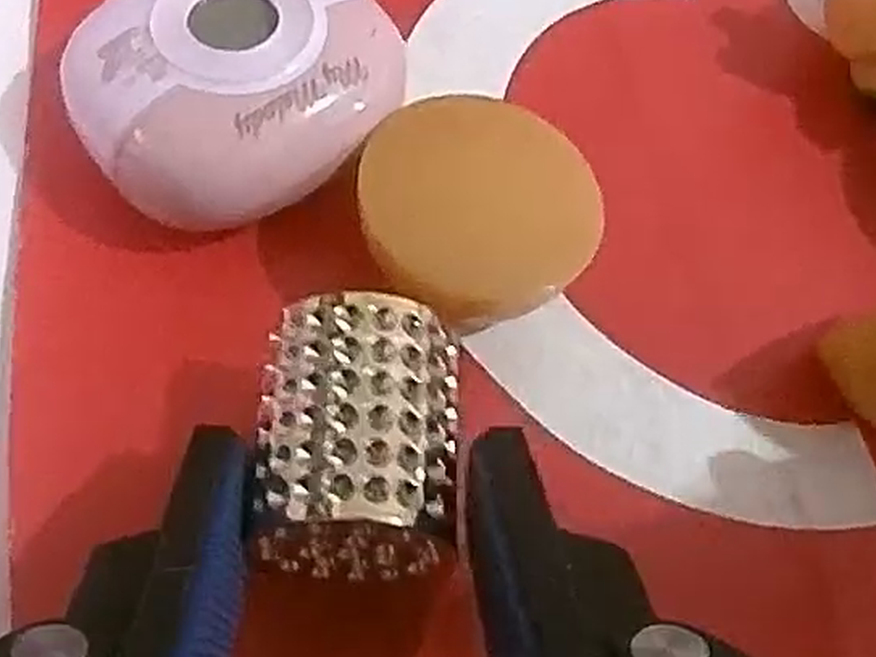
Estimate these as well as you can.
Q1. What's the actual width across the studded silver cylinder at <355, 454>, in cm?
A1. Approximately 2.3 cm.

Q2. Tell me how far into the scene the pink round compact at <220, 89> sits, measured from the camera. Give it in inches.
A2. About 5.5 in.

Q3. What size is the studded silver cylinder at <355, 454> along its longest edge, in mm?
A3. That's around 35 mm.

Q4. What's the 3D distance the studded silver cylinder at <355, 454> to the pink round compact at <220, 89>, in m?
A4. Around 0.057 m, point to point.

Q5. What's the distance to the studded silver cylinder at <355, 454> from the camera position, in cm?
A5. The depth is 11.0 cm.

